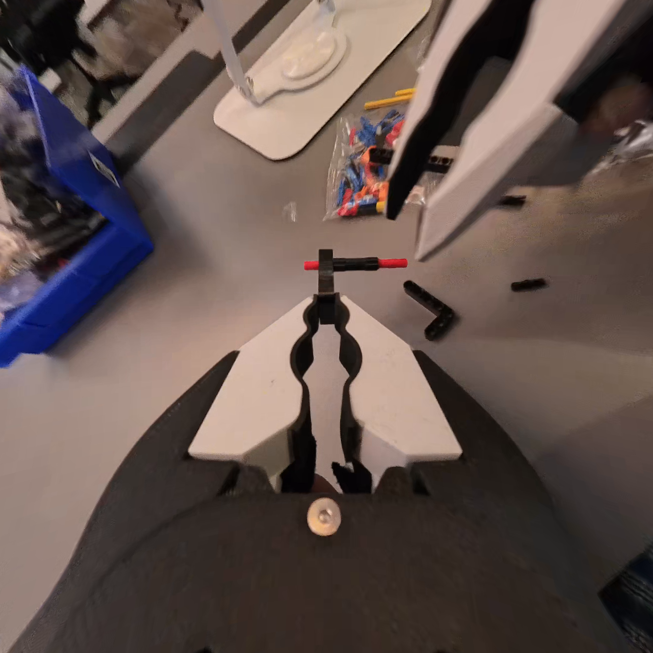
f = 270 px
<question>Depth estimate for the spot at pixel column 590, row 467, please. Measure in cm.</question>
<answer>13.6</answer>
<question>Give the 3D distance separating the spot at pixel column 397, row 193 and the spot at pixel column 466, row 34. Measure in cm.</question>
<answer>5.9</answer>
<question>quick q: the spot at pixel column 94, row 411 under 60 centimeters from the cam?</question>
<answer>Yes</answer>
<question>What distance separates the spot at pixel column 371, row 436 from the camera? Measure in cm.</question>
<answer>6.7</answer>
